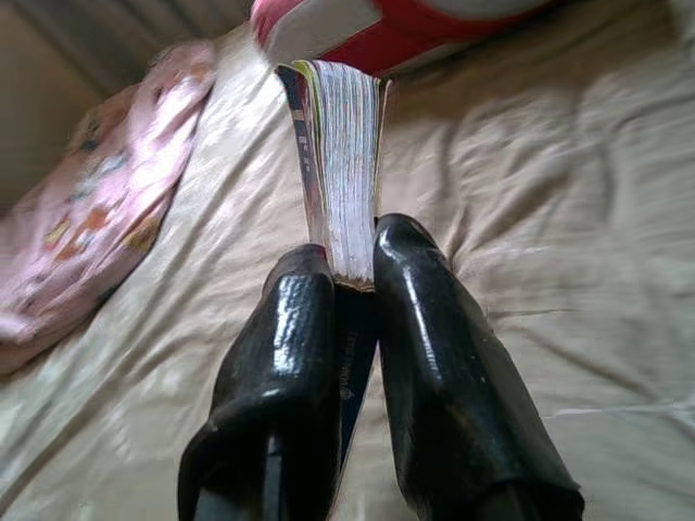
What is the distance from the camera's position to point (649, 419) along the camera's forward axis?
25.0 centimetres

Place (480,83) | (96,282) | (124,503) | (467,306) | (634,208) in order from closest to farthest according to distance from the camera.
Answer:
(467,306) → (634,208) → (124,503) → (480,83) → (96,282)

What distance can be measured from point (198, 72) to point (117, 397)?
90.0 cm

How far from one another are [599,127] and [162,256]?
0.634 meters

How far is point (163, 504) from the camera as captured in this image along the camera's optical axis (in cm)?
41.3

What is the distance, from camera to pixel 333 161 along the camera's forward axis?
101 mm

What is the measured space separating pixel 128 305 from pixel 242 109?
1.595 feet

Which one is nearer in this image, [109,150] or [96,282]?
[96,282]

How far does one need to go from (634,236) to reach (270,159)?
1.804 ft

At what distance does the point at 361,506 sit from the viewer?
313mm

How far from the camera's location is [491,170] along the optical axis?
458 millimetres

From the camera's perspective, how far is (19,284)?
0.900 metres

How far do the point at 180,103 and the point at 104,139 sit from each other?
418 mm

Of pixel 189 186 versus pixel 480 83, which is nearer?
pixel 480 83

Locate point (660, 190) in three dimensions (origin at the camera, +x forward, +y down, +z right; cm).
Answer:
(34.7, -5.6, 26.0)

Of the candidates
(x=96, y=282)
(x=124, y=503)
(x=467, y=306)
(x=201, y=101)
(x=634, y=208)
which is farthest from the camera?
(x=201, y=101)

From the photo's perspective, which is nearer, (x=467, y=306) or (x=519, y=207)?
(x=467, y=306)

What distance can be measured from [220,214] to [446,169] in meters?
0.378

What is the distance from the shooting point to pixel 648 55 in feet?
1.423

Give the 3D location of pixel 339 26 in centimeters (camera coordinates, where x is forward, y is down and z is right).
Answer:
(60.6, -32.8, -0.3)

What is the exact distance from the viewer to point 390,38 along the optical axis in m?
0.593

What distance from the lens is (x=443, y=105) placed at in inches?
22.50

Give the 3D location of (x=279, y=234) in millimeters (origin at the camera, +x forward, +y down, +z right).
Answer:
(585, -32, -84)
